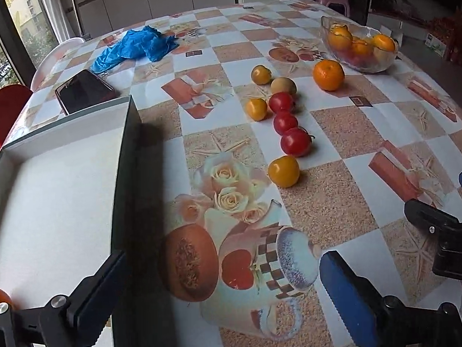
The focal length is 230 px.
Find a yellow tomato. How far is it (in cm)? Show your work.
Pixel: (282, 171)
Edges: (278, 158), (290, 186)
Apparent size = √((290 − 278)² + (186 − 158)²) = 30 px
Physical size ≈ 2.2 cm
Depth = focal length × physical size / apparent size = 230 × 2.2 / 30 = 16.9 cm
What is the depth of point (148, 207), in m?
0.172
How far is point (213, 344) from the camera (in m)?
0.116
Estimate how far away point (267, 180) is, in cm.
17.7
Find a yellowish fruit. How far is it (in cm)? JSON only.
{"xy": [280, 84], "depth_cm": 21.4}
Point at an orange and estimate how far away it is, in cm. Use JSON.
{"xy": [329, 74], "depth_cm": 21.7}
